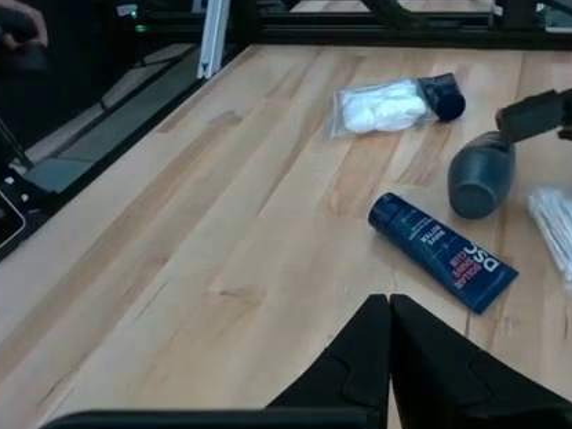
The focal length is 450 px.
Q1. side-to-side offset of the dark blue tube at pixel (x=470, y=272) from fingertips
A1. 6.1 cm right

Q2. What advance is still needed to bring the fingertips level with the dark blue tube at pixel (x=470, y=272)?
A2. 15.6 cm

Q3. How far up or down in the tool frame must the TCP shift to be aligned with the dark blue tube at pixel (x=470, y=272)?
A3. 5.9 cm down

